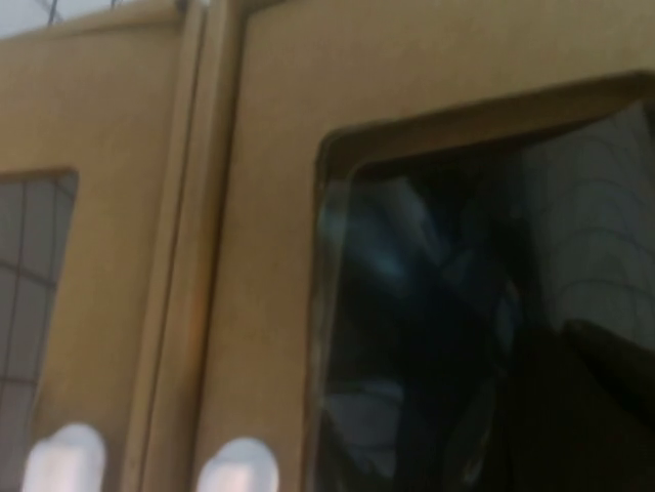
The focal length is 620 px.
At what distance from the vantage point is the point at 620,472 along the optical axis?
2.85 inches

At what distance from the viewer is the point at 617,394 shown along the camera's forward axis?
9.0 cm

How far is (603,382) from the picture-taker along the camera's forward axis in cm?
9.3

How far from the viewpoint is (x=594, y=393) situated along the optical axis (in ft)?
0.297

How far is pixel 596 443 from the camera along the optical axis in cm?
7.8

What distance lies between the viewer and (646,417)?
84 mm

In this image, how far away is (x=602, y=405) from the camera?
8.8 centimetres

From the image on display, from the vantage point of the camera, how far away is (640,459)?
0.244 ft
